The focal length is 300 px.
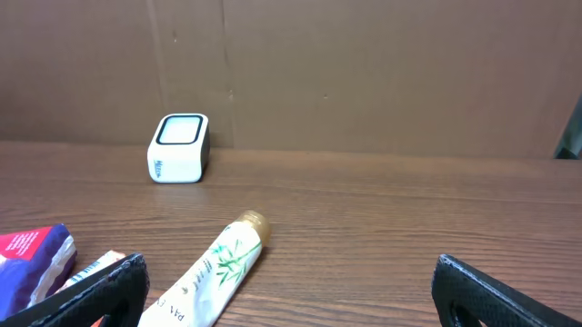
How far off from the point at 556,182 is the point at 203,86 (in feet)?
2.237

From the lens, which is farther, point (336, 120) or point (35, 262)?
point (336, 120)

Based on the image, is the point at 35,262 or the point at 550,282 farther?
the point at 550,282

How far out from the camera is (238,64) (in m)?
0.577

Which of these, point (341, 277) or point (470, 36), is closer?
point (341, 277)

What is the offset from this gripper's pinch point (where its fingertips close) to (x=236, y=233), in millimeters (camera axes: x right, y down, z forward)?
(-55, 42, 222)

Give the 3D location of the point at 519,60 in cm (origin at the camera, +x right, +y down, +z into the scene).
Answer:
(41.7, -18.4, 52.6)

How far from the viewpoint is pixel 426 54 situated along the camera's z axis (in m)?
0.537

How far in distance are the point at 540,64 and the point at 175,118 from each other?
673mm

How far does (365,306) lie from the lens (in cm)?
29.2

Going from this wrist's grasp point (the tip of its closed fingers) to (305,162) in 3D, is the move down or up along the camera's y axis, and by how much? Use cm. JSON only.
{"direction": "up", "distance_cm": 3.5}

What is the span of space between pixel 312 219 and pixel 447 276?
1.106 ft

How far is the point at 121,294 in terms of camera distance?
81 millimetres

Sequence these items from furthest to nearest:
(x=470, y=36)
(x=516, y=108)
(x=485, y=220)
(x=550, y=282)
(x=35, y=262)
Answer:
1. (x=516, y=108)
2. (x=470, y=36)
3. (x=485, y=220)
4. (x=550, y=282)
5. (x=35, y=262)

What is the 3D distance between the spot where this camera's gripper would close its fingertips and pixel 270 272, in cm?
25.4

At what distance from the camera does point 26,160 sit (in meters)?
0.590

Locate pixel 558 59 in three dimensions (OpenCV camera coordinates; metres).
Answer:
(0.480, -0.183, 0.520)

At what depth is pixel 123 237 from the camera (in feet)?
1.258

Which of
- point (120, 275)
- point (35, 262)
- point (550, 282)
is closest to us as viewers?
point (120, 275)

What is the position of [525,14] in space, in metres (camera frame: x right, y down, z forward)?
(0.400, -0.251, 0.494)

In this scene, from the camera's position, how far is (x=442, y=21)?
0.510 metres

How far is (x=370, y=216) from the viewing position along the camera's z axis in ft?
1.399

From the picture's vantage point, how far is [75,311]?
0.210 feet

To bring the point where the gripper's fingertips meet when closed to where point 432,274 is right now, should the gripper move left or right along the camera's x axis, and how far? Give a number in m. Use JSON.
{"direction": "right", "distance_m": 0.162}

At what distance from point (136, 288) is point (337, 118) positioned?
1.813ft

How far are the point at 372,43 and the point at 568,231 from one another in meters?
0.411

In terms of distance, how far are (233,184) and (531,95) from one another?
22.80 inches
